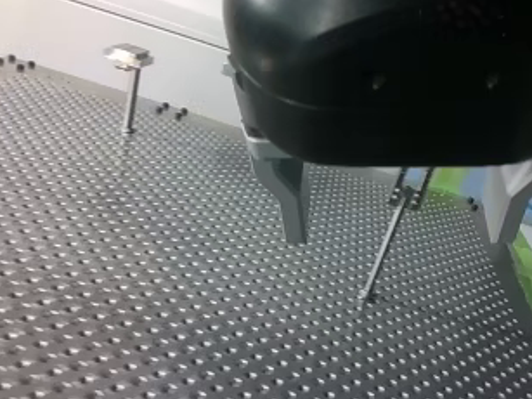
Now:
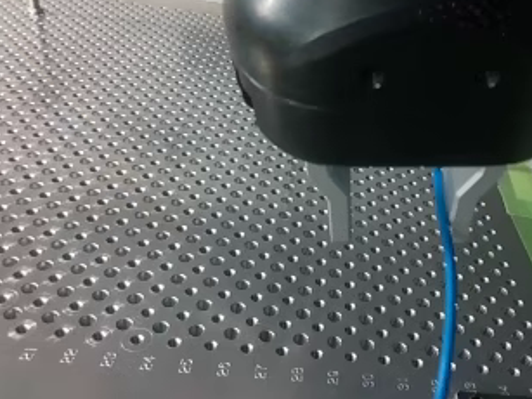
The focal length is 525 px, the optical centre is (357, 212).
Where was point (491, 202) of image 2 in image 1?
out of view
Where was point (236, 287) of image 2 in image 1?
out of view
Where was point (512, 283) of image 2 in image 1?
out of view
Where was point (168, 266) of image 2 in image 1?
out of view
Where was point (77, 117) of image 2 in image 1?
[173, 246]
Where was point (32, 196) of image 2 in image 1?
[142, 329]
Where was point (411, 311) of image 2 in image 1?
out of view
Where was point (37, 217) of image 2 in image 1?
[148, 352]
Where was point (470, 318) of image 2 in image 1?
out of view
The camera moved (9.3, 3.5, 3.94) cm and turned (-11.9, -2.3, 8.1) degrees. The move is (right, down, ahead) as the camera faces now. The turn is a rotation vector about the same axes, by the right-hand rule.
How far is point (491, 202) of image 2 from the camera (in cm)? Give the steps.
Match in image 1: out of view, so can't triangulate
Depth ≈ 47.1 cm
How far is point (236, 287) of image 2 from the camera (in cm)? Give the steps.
Match in image 1: out of view, so can't triangulate
Depth ≈ 33.6 cm
